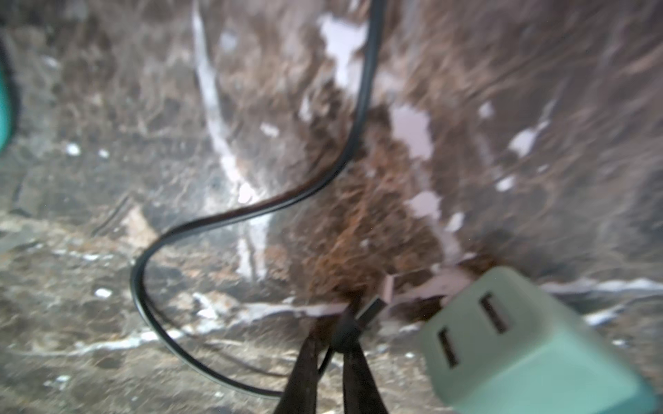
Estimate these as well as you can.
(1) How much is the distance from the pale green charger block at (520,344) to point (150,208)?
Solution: 11.0 cm.
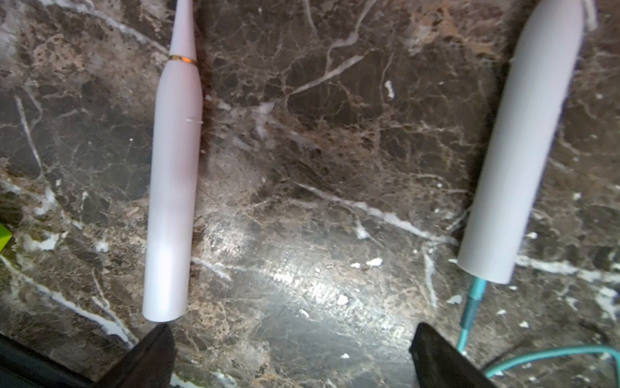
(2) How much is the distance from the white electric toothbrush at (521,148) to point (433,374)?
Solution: 11.1 cm.
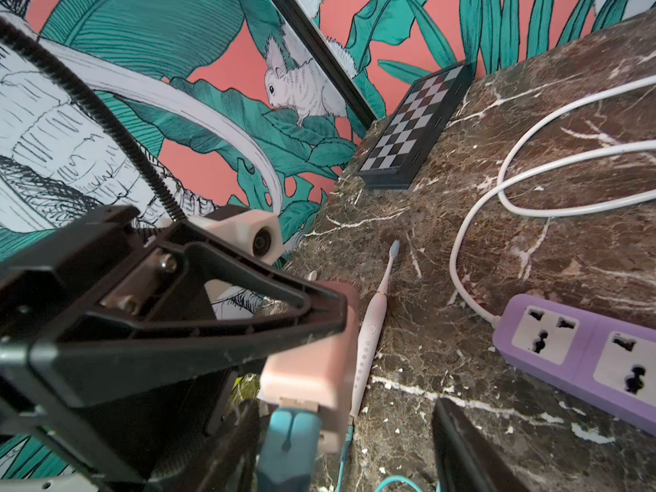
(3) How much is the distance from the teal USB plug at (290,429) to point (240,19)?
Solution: 72.6 cm.
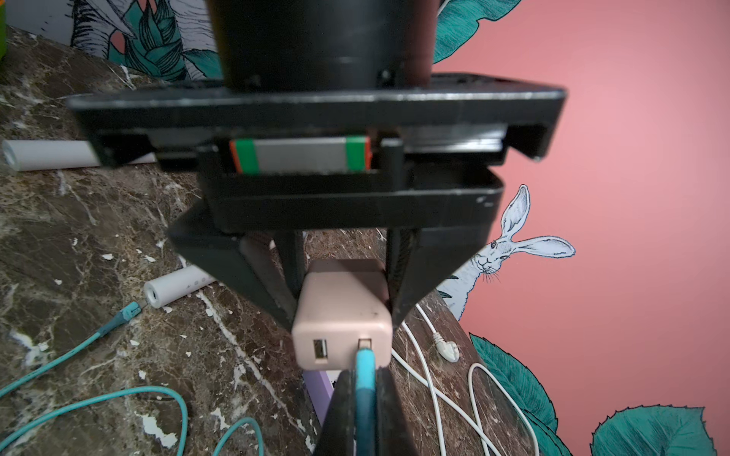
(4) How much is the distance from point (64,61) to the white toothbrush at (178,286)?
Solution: 33.5 cm.
